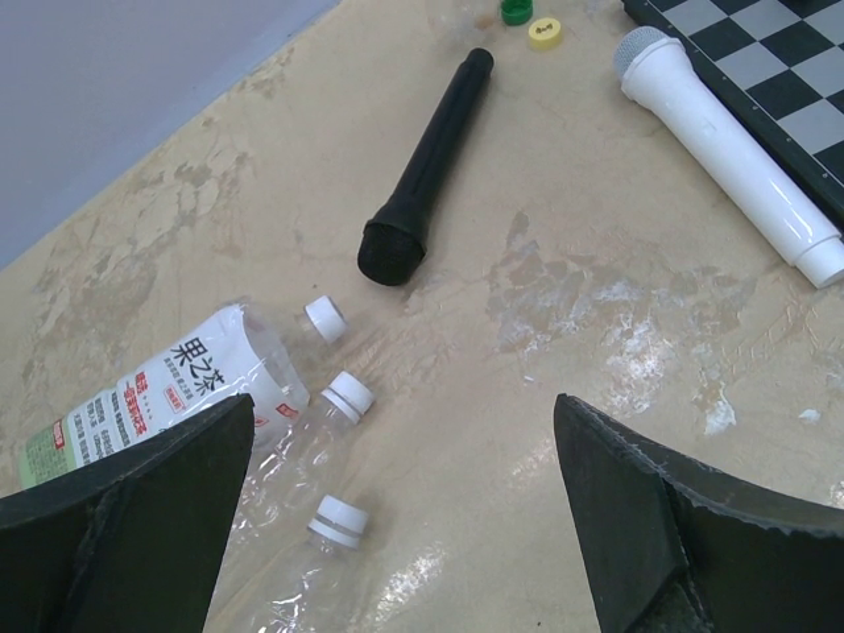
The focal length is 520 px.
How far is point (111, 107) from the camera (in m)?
0.53
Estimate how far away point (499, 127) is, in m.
0.44
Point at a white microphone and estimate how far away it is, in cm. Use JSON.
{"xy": [654, 71], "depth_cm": 37.4}
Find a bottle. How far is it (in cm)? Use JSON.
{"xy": [239, 352], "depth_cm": 32.0}
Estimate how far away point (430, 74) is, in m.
0.49
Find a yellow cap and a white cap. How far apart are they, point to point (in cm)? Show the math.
Yellow cap: at (546, 32), depth: about 45.9 cm
White cap: at (326, 317), depth: about 34.2 cm
Gap across the image: about 31.0 cm
Depth gap = 45.9 - 34.2 = 11.7 cm
Straight-line distance = sqrt(gap across the image^2 + depth gap^2) = sqrt(31.0^2 + 11.7^2) = 33.1 cm
